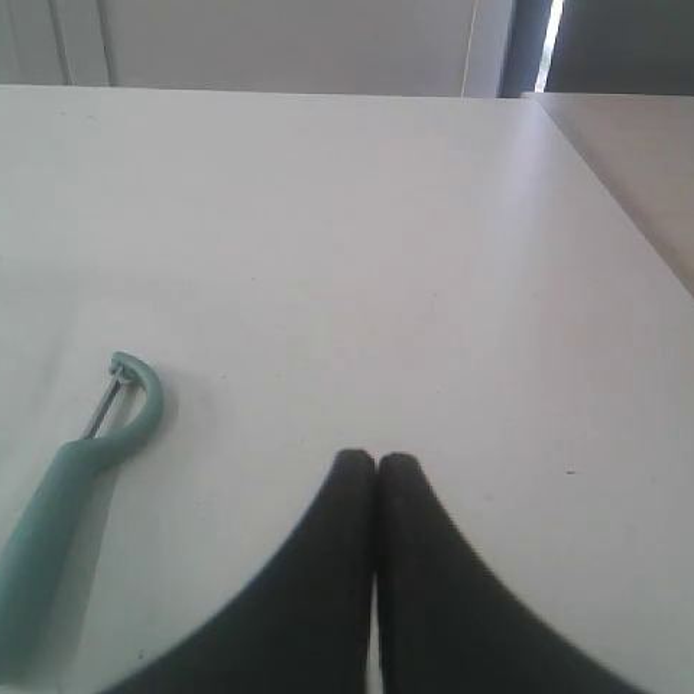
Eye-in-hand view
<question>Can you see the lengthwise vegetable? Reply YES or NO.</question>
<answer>NO</answer>
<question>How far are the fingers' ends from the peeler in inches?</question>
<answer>Approx. 7.7 in</answer>
